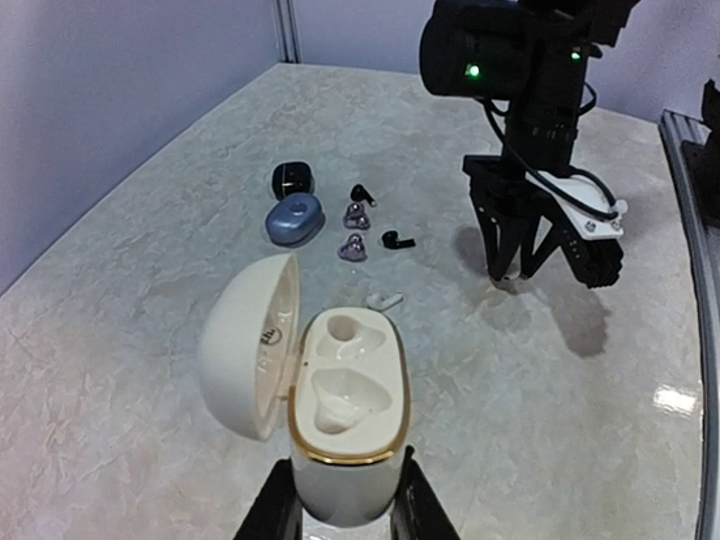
[INFO] the point at (x=525, y=127)/the point at (x=377, y=488) closer to camera: the point at (x=377, y=488)
[INFO] depth at the point at (x=91, y=384): 13.0 in
[INFO] distance the point at (x=525, y=127) to the point at (x=468, y=513): 10.5 in
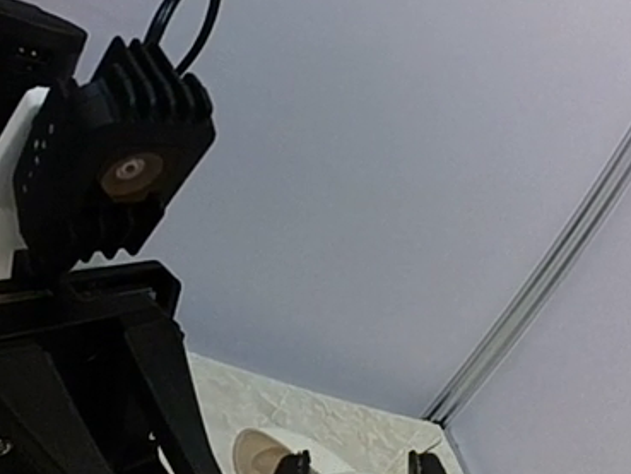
[INFO] the point at (x=276, y=0)/the point at (x=76, y=101) closer to camera: the point at (x=76, y=101)
[INFO] depth at the point at (x=48, y=414): 5.0 in
[INFO] distance the point at (x=12, y=237) to the point at (x=276, y=0): 19.6 in
